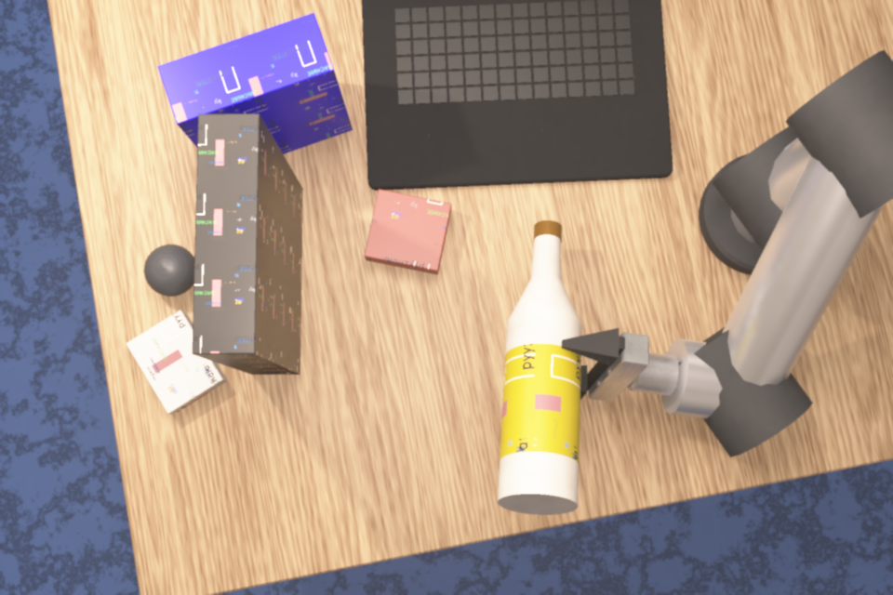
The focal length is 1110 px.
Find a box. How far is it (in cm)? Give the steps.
Position in the image: (175, 363)
Edges: (154, 325), (198, 398)
Span in pixels = sqrt((198 - 154)**2 + (398 - 325)**2) = 85 px
Actual span ~ 9.2 cm
Depth = focal length * actual span / span in pixels = 1110 * 9.2 / 85 = 120.1 cm
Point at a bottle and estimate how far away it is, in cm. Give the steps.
Position in the image: (541, 390)
Edges: (537, 514), (544, 220)
Span in pixels = sqrt((544 - 537)**2 + (514 - 220)**2) = 294 px
Actual span ~ 30.6 cm
Depth = focal length * actual span / span in pixels = 1110 * 30.6 / 294 = 115.5 cm
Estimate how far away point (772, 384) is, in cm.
110.0
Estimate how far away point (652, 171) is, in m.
1.23
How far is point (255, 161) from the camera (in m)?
0.95
